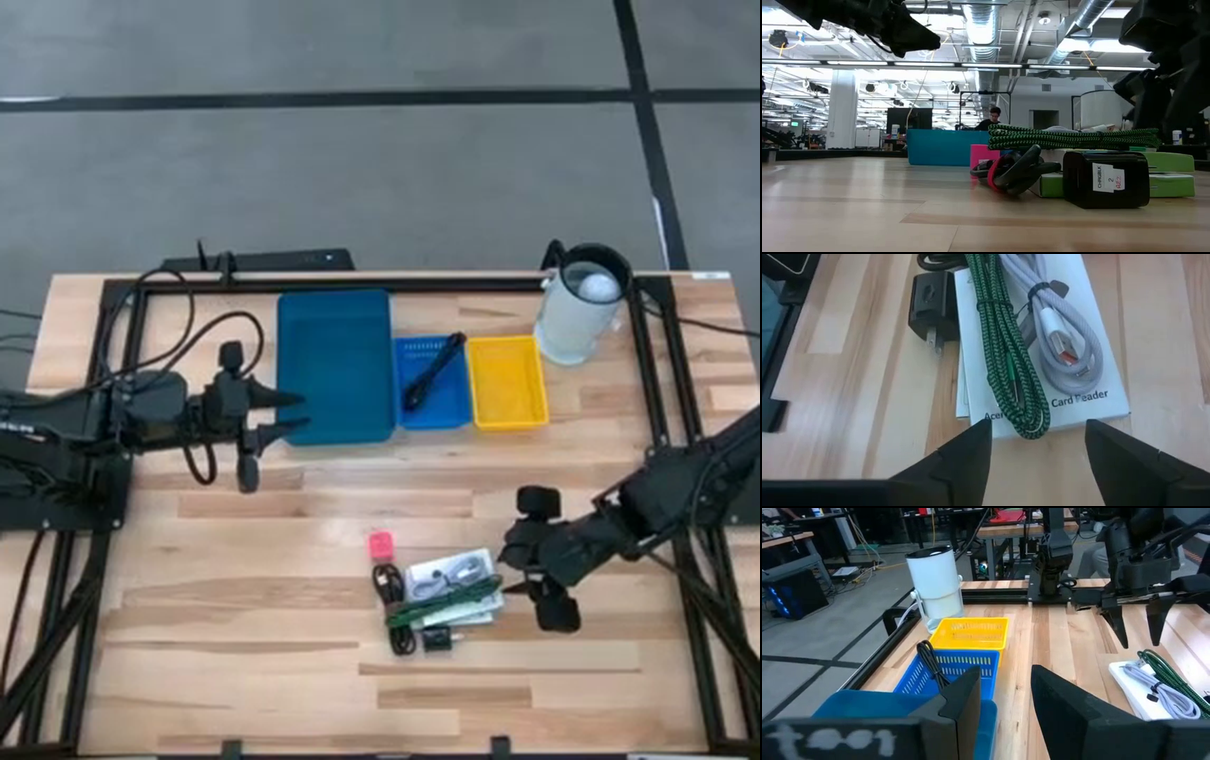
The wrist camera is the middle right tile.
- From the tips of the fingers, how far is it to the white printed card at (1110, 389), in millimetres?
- 52 millimetres.
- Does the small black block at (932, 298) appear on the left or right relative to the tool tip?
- Left.
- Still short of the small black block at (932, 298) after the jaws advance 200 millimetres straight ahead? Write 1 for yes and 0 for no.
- 0
